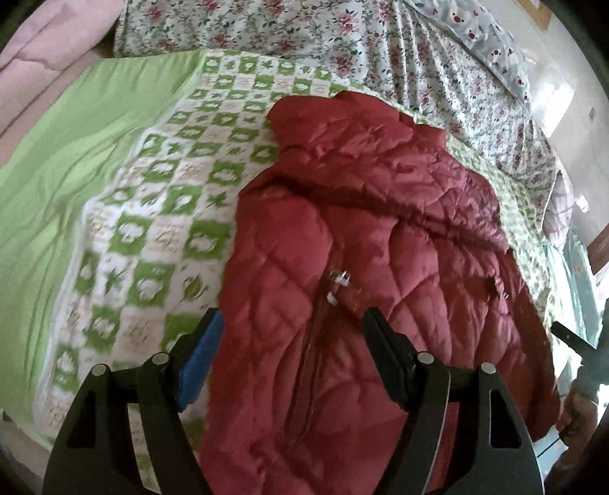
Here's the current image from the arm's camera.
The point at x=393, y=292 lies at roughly nine inches from the camera.
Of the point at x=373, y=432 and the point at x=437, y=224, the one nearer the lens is the point at x=373, y=432.
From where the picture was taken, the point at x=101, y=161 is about eight inches away.
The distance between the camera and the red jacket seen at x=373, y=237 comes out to nine inches.
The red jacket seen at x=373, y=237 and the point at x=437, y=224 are four inches apart.
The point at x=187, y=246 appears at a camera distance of eight inches.
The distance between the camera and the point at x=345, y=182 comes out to nine inches.
